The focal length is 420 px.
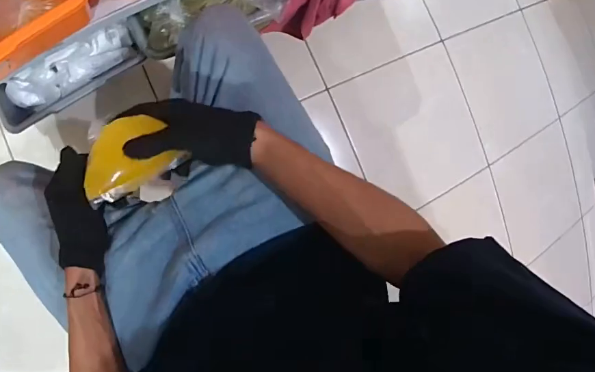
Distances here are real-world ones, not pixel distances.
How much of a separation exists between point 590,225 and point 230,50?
1.552 m

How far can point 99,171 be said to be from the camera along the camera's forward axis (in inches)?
15.83

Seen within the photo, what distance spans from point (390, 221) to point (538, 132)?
1.153 m

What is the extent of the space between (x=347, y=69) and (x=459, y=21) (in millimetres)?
422

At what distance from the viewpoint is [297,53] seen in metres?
1.029

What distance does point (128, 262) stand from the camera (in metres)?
0.442

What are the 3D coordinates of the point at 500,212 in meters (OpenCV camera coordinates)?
(0.643, 0.089, 1.219)

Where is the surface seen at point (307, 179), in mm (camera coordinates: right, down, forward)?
(10, -6, 410)

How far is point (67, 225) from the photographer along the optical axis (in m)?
0.419

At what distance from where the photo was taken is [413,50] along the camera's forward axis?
3.648 ft

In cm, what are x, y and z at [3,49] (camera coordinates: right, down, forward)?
(-29.2, -13.6, 32.9)

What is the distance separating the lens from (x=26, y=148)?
0.855 m

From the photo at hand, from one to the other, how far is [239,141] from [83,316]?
0.262m

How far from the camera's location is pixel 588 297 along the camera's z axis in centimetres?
137.1

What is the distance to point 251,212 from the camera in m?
0.462

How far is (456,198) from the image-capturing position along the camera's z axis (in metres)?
1.167
